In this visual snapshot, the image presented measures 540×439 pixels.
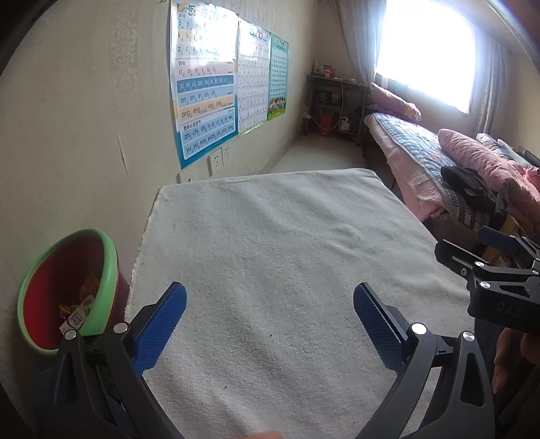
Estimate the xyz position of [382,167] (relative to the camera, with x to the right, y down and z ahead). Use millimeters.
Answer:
(670, -358, 1082)

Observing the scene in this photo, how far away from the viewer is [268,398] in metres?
0.15

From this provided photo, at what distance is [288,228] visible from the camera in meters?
0.34

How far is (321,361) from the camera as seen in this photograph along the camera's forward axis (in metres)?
0.18

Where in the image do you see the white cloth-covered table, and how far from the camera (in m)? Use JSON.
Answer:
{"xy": [263, 230], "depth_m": 0.331}

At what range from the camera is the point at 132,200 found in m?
0.45

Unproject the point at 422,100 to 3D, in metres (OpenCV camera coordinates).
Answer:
(1.825, -1.525, 1.641)

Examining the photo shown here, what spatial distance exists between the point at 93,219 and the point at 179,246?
274 mm

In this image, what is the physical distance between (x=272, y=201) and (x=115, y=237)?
1.342ft

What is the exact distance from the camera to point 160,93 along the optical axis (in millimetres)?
414

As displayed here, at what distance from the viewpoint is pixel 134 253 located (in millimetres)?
500

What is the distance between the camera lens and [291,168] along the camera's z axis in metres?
1.53

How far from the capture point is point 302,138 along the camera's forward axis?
2.13 metres

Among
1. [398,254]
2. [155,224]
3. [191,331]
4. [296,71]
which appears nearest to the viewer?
[191,331]

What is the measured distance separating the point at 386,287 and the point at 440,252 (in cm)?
14.8

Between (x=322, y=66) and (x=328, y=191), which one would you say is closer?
(x=328, y=191)

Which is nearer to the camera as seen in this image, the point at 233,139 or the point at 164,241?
the point at 164,241

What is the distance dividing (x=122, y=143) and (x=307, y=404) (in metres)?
0.58
